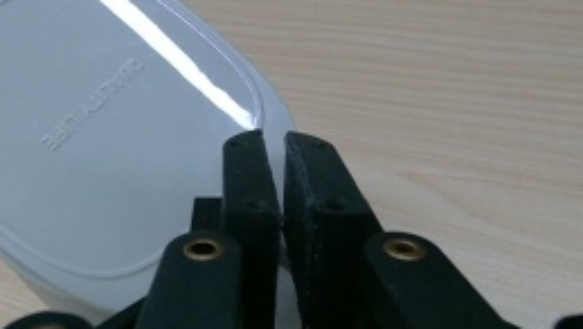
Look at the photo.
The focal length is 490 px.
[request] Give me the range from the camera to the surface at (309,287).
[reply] 3.1 inches
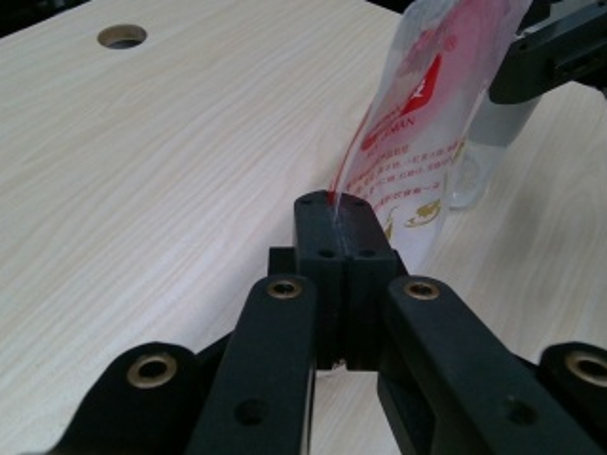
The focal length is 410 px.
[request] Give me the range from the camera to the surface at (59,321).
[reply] 9.5 inches
